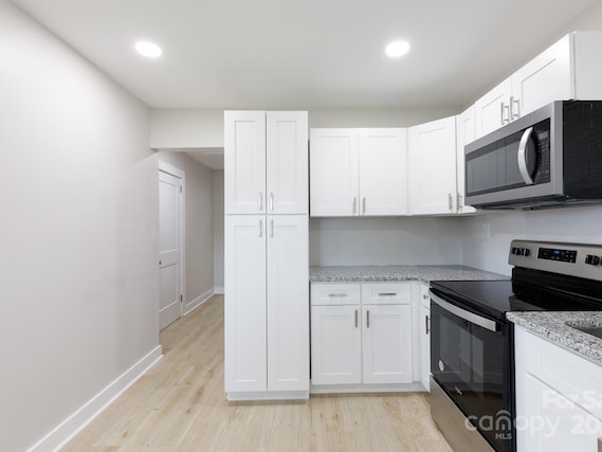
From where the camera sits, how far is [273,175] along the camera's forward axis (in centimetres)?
237

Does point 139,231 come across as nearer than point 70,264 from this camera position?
No

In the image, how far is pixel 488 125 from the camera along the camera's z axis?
1943 millimetres

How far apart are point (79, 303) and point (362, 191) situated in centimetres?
222

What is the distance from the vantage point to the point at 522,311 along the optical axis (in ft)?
4.31

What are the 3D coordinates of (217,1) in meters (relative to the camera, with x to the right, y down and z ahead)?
(-0.43, -1.17, 1.63)

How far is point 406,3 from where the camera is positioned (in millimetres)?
1614

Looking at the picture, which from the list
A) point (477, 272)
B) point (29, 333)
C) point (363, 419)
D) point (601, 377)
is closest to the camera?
point (601, 377)

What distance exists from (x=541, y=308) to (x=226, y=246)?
194cm

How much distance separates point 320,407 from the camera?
90.1 inches

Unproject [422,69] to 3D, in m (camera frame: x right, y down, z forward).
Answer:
(0.91, -1.16, 2.27)

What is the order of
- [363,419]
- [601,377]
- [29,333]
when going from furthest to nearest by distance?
[363,419], [29,333], [601,377]

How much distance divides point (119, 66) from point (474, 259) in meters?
3.27

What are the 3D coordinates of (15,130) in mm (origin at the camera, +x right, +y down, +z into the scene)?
(-1502, -502, 1698)

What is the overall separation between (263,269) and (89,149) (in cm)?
149

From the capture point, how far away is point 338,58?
214 cm

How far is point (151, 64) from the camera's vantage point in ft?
7.40

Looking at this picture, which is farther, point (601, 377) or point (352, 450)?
point (352, 450)

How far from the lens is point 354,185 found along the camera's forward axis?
2643 millimetres

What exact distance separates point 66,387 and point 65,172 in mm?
1357

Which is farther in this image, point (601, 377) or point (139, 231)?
point (139, 231)

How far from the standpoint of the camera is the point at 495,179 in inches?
67.5

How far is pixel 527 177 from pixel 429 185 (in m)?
1.13
